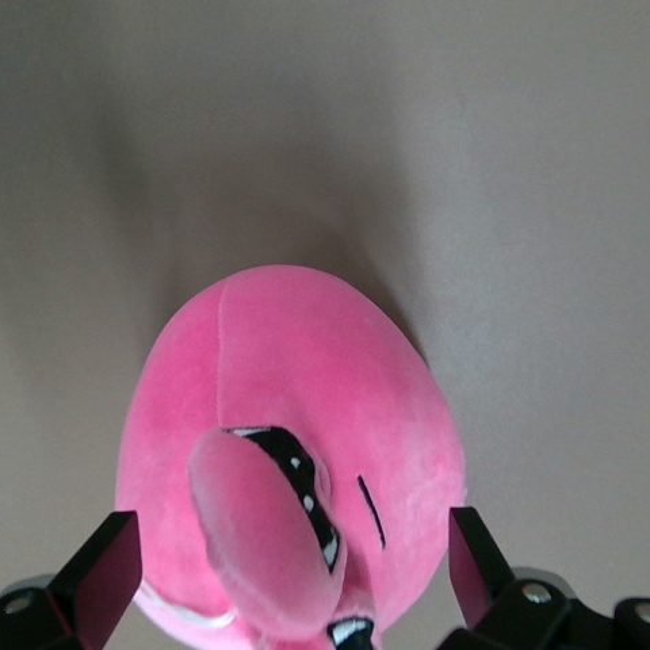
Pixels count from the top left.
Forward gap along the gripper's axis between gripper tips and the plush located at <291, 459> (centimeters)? 1.0
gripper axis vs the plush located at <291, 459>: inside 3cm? yes
